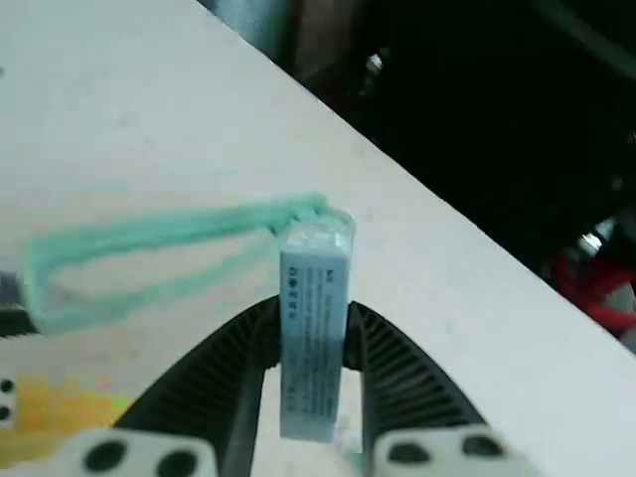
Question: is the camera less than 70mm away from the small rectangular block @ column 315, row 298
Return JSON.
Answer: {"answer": false}

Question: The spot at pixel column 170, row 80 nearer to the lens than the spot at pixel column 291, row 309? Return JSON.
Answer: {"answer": false}

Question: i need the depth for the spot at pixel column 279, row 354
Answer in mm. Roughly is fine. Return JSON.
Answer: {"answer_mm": 127}

